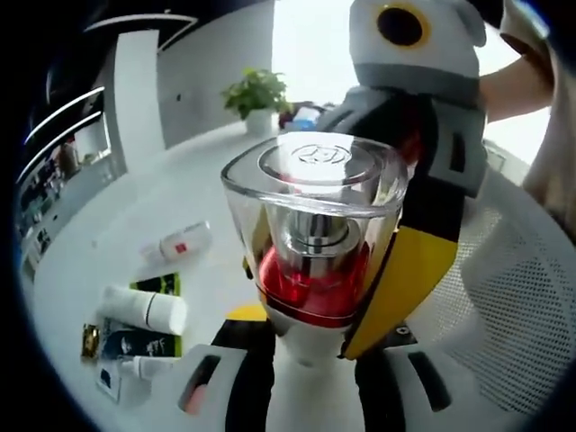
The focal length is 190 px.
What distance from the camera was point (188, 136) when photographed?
2368 millimetres

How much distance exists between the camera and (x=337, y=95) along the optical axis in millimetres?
1782

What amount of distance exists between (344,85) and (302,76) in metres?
0.483

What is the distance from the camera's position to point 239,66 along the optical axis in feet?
5.604

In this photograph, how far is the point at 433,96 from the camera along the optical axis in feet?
0.217

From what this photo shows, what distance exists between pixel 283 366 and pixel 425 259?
15.0cm

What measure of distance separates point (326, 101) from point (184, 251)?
1622 mm

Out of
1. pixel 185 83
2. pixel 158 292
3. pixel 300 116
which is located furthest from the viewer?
pixel 185 83

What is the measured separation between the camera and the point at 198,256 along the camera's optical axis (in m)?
0.232

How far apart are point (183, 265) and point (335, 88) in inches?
87.12

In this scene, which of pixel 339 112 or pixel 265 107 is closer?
pixel 339 112

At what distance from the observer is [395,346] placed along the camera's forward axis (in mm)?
63

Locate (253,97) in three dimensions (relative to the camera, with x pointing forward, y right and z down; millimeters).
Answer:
(737, -248, -583)

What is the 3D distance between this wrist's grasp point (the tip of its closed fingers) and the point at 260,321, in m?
0.044

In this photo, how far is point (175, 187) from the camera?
416mm

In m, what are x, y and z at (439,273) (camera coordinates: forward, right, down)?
(0.049, 0.043, 0.016)

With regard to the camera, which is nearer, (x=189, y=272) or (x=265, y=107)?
(x=189, y=272)

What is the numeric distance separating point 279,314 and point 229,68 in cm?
279.0

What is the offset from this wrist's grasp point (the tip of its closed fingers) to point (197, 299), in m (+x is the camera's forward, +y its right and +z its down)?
(0.056, -0.122, 0.038)

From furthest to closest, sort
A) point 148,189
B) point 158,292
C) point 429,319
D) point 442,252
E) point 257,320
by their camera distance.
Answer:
point 148,189, point 158,292, point 429,319, point 257,320, point 442,252

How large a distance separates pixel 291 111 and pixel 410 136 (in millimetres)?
950

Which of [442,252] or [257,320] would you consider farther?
[257,320]

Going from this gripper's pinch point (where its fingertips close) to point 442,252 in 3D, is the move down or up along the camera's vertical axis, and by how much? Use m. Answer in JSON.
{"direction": "up", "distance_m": 0.041}

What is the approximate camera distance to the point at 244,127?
3.636 ft

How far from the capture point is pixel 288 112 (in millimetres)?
879

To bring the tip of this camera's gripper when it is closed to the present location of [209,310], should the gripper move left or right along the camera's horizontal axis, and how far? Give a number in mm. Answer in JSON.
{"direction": "left", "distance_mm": 101}

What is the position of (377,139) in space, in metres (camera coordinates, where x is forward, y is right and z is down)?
(0.089, 0.038, -0.044)
